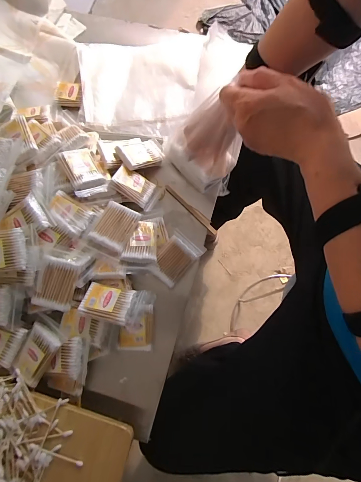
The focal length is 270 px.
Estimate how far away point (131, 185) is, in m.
0.47
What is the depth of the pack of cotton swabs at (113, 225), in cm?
43.6
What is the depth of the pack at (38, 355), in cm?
39.7
